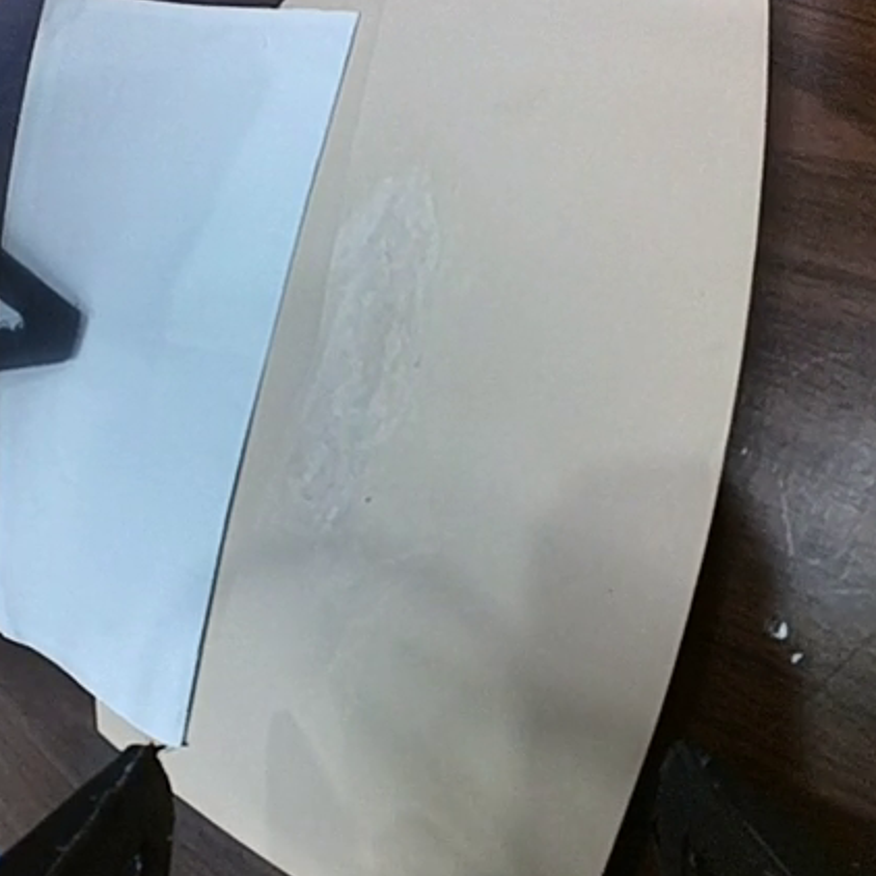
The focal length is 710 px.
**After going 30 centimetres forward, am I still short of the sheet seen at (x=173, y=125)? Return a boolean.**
false

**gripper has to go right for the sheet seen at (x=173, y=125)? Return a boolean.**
false

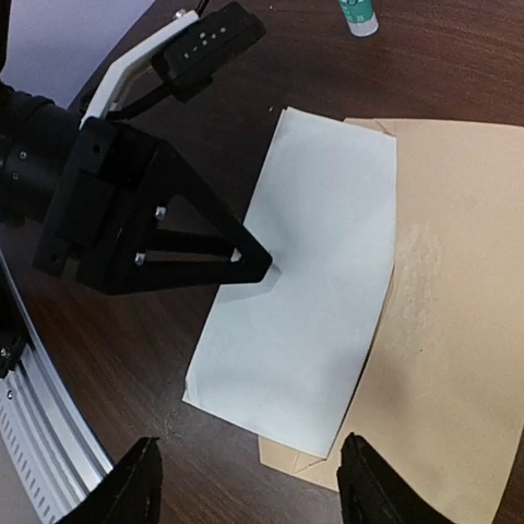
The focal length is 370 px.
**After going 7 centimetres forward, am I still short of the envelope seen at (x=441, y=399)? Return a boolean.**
false

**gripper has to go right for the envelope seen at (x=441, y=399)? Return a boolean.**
true

